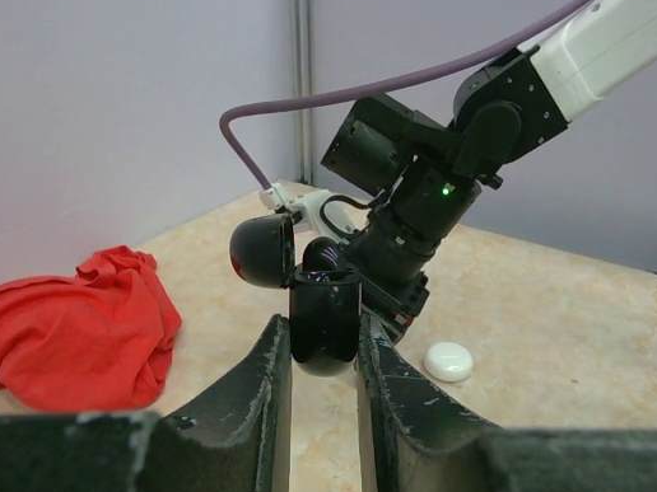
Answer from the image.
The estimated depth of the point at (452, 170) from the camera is thirty-five centimetres.
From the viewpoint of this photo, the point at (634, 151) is seventy centimetres away.
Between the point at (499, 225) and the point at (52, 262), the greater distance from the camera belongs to the point at (499, 225).
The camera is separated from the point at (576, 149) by seventy-four centimetres.
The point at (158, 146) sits seventy-five centimetres from the camera.
